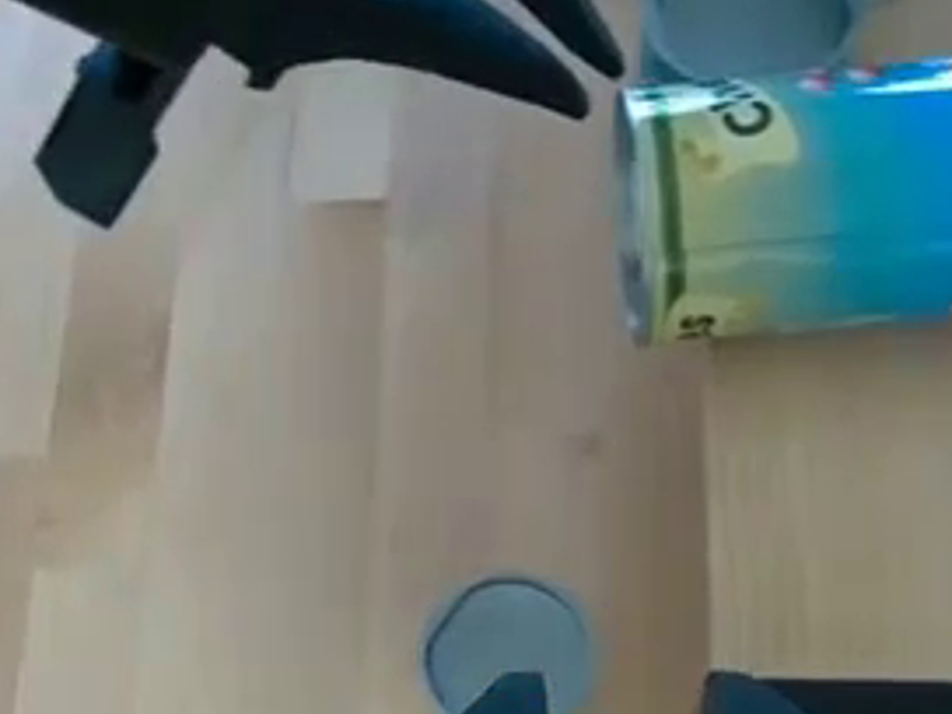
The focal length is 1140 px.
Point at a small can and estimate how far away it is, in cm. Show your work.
Pixel: (502, 638)
Endpoints: (426, 642), (593, 652)
Span in pixels = √((593 − 426)² + (652 − 642)²) = 167 px
Actual span ≈ 6.3 cm
Depth = focal length × actual span ÷ span in pixels = 1140 × 6.3 ÷ 167 = 43.0 cm
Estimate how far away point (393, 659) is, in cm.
45.5
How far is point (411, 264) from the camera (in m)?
0.51
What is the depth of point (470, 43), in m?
0.26
